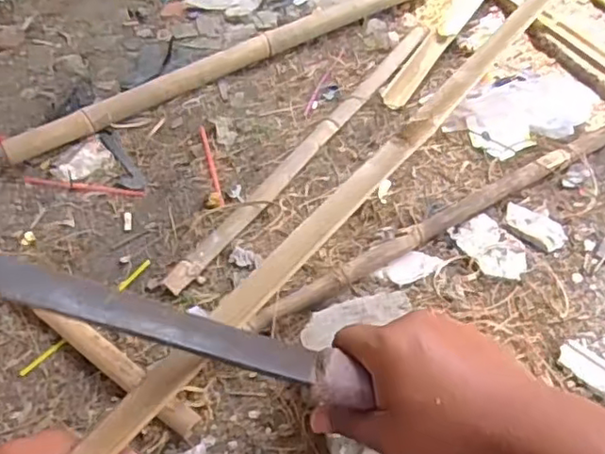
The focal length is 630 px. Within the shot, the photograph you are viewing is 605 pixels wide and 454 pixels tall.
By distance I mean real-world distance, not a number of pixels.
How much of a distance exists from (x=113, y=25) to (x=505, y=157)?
34.09 inches

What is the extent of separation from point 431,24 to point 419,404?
1.087 m

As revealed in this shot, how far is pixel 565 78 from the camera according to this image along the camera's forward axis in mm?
1113

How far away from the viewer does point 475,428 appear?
12.95 inches

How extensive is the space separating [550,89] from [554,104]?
0.032 meters

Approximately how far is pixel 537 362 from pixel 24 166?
2.939 ft

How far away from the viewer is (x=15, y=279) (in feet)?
1.196

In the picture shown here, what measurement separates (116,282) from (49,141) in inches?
13.16

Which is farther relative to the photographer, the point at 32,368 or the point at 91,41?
the point at 91,41

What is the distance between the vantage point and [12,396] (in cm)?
84.0

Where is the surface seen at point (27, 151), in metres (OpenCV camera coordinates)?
(-0.487, -0.134, 1.109)

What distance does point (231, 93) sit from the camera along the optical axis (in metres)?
1.183

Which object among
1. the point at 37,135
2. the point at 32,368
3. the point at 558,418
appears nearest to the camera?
the point at 558,418

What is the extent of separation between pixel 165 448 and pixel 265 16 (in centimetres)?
95.1

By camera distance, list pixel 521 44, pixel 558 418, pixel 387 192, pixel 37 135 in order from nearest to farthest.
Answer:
1. pixel 558 418
2. pixel 387 192
3. pixel 37 135
4. pixel 521 44

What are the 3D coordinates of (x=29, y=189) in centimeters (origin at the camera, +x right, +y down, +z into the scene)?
(-47.0, -6.4, 108.0)

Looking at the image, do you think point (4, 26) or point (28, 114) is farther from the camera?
point (4, 26)

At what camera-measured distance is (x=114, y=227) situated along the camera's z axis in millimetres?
1008

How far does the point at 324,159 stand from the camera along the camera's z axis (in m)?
1.059

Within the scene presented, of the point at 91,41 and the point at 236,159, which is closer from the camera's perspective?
the point at 236,159

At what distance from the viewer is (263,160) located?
107.1cm

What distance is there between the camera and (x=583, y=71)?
1.196m

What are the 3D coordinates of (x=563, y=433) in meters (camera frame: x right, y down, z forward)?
(0.128, 0.102, 0.309)
